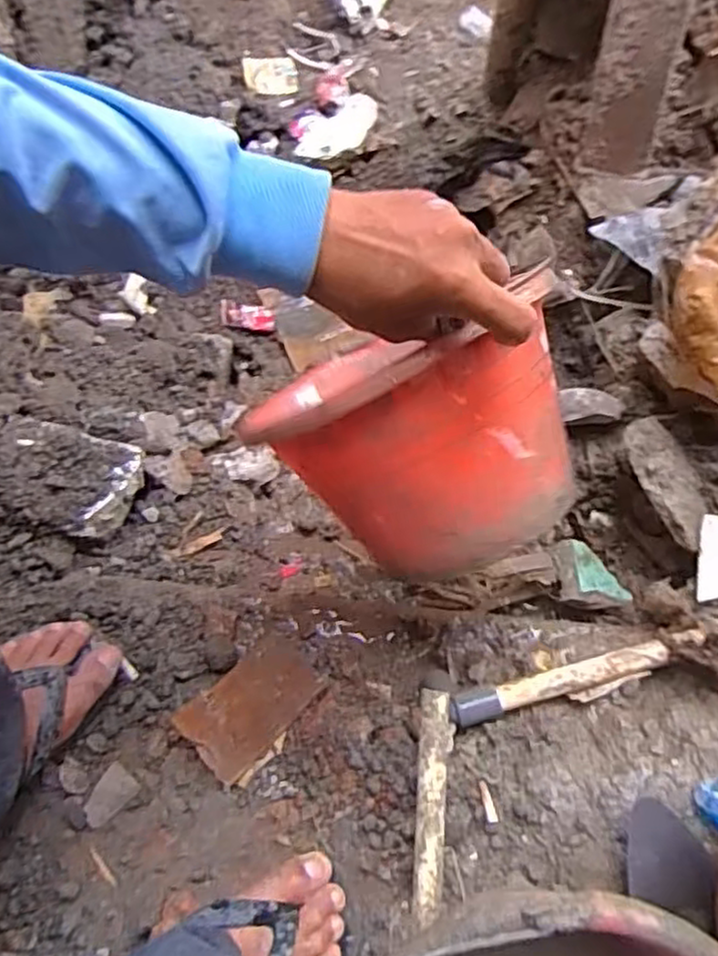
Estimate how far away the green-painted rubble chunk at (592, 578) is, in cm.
72.6
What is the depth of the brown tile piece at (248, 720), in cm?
64.3
